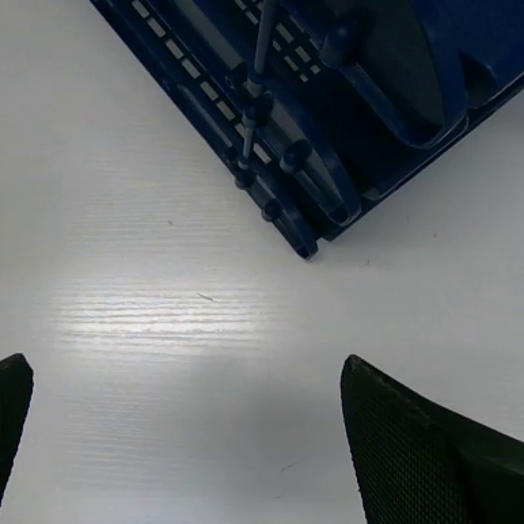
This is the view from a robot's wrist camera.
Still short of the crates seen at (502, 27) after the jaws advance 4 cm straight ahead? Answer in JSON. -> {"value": true}
